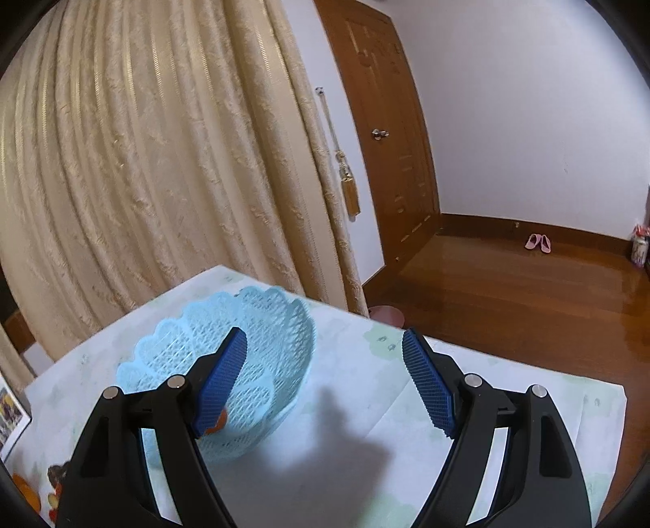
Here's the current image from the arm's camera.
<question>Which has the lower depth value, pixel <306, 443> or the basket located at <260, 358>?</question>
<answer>pixel <306, 443></answer>
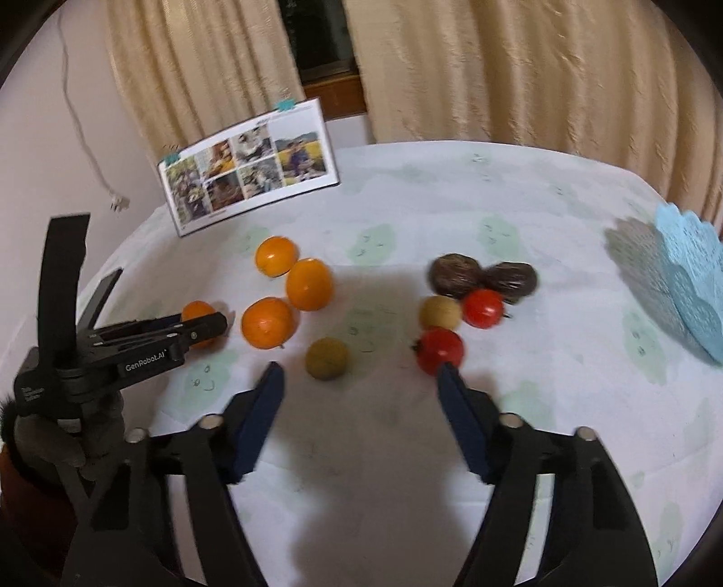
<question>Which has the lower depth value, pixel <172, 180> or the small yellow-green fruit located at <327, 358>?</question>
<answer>the small yellow-green fruit located at <327, 358></answer>
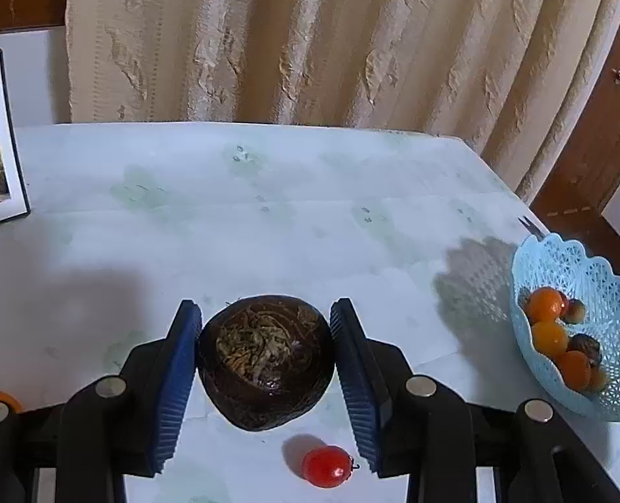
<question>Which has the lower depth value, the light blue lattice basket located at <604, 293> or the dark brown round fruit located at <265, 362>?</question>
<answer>the dark brown round fruit</answer>
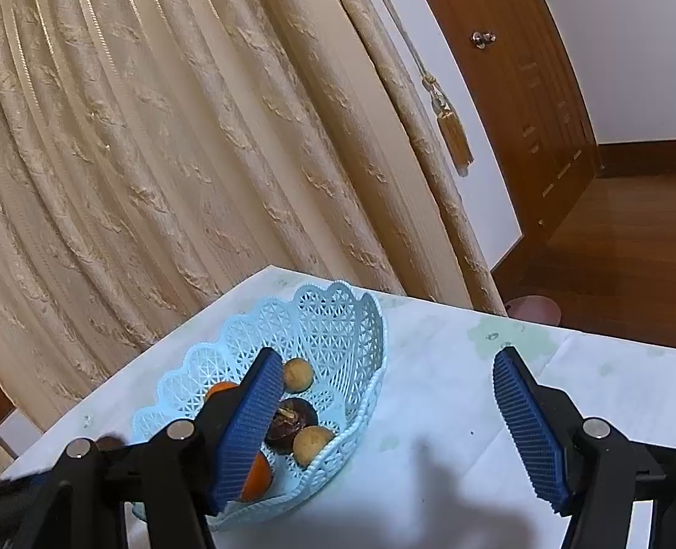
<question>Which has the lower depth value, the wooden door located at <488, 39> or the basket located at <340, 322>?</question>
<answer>the basket</answer>
